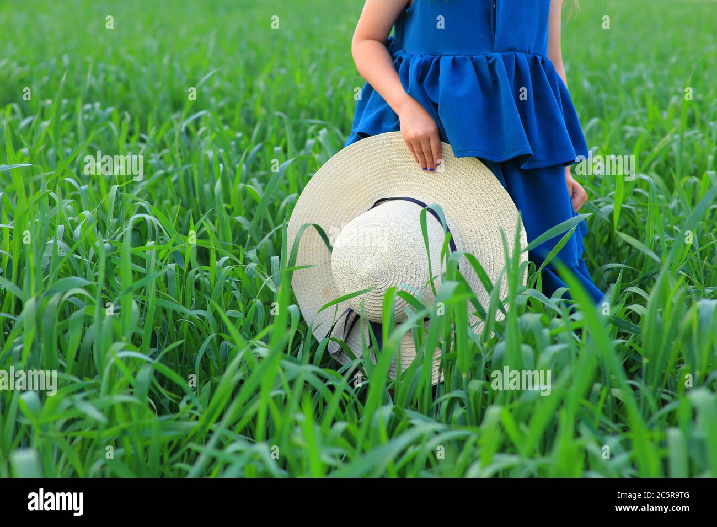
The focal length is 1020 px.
Q: I want to know how far the straw hat seen at (393,237) is from the camera.
A: I'd estimate 1.60 meters.
Q: I want to know how far point (191,181) is from the camera.
A: I'd estimate 2.29 meters.
Q: I want to know how far point (531,46) is from the camera.
A: I'd estimate 1.69 meters.
Q: I want to know how far point (394,259) is from the camera.
A: I'd estimate 1.60 meters.
